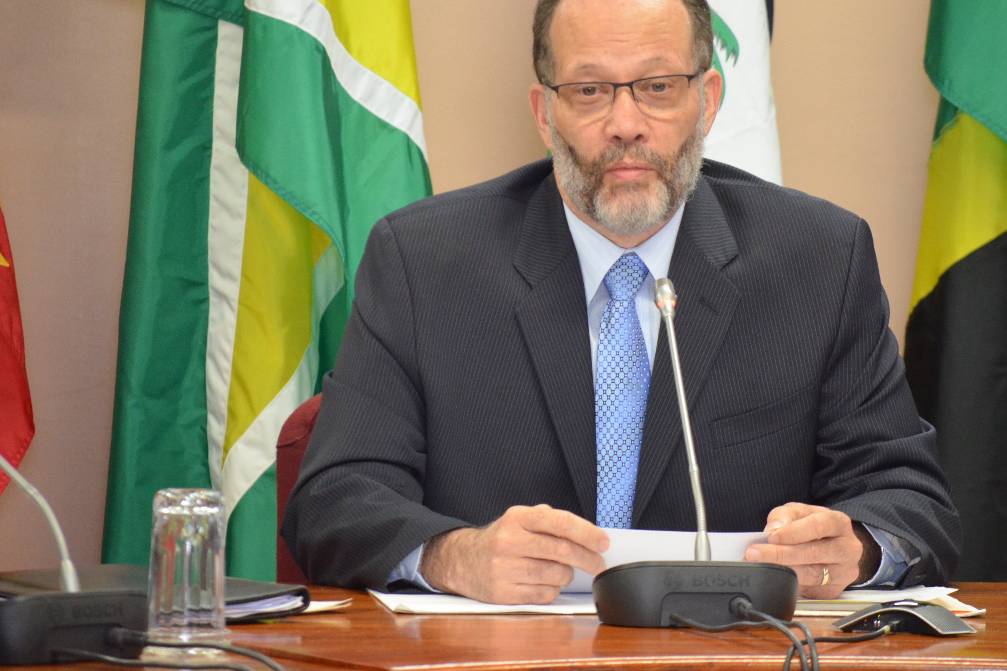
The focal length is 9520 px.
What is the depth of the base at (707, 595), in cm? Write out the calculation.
Endpoints: (592, 594), (798, 594)
Physical size: about 19.2 cm
Apparent size = 798 - 592 = 206 px
Distance from the camera = focal length * physical size / apparent size = 9520 * 19.2 / 206 = 887.3 cm
